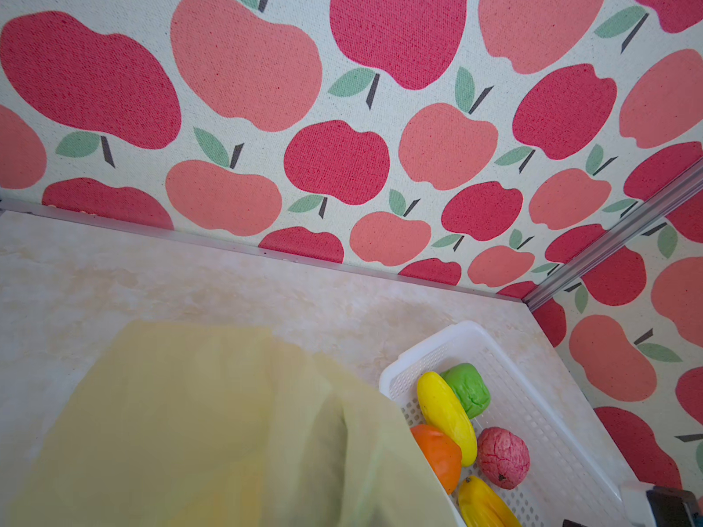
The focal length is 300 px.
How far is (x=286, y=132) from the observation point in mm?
442

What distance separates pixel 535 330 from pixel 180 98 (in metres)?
0.897

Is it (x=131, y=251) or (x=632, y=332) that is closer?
(x=131, y=251)

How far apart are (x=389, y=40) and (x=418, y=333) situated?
464 millimetres

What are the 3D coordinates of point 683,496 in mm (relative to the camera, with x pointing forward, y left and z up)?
(288, -296, -195)

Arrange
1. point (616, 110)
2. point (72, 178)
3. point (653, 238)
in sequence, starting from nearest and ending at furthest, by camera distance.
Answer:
point (72, 178) < point (616, 110) < point (653, 238)

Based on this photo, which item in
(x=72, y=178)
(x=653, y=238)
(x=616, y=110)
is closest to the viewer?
(x=72, y=178)

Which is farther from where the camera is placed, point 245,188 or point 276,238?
point 276,238

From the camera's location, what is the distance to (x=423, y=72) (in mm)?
428

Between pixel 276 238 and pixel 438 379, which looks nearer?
pixel 438 379

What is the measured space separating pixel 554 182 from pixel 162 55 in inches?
27.92

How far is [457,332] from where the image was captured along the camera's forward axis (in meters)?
0.492

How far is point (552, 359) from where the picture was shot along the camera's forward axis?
0.750 meters

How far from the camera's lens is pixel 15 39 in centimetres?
30.2

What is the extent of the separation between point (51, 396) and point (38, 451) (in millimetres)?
48

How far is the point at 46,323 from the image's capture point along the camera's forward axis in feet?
1.086

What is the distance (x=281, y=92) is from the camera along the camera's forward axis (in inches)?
15.86

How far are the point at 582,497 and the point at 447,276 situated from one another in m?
0.437

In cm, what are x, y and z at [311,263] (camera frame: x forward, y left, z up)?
(59.8, 8.4, 0.1)

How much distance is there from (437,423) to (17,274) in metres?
0.591

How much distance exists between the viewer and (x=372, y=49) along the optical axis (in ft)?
1.291

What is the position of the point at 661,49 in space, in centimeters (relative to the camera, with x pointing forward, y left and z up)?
(48.0, -47.7, 31.0)

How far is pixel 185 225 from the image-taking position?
1.685 ft
